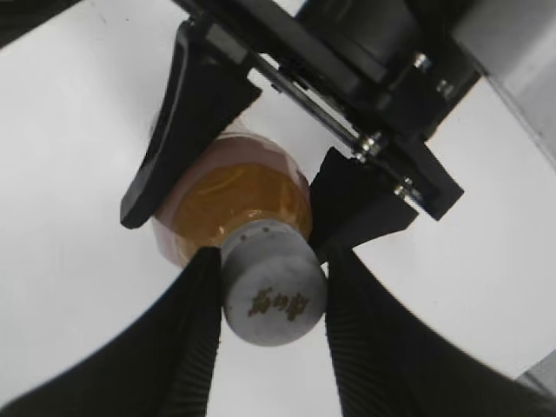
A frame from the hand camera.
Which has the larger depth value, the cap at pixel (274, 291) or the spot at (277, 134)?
spot at (277, 134)
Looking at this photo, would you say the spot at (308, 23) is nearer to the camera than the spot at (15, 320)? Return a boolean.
True
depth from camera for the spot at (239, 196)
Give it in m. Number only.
0.141
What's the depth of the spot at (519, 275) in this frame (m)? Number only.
0.443
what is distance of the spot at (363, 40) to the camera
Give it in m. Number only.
0.124
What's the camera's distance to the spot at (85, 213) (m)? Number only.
0.305
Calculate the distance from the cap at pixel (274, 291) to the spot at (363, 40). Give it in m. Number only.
0.075
